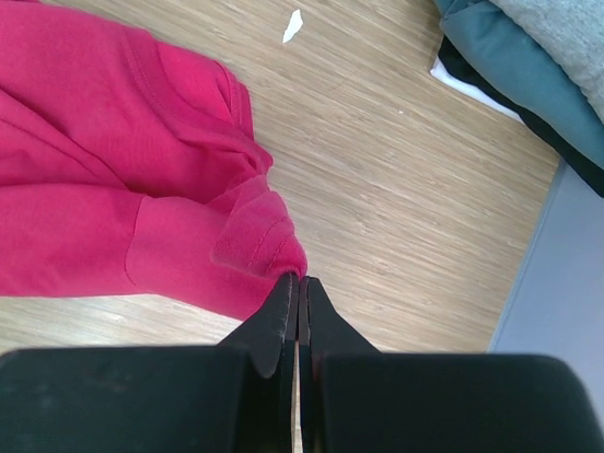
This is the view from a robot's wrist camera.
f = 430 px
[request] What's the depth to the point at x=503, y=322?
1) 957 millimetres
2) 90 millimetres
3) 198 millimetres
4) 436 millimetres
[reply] 4
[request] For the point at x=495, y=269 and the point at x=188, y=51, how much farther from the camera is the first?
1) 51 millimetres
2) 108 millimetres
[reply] 2
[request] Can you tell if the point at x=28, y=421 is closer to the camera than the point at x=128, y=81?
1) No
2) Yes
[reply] 2
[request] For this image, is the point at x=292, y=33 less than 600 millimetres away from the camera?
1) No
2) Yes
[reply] 2
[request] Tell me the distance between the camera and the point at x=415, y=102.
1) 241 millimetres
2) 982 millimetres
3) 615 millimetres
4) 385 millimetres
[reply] 4
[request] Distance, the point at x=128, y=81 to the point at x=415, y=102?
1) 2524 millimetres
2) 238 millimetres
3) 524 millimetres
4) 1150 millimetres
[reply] 2
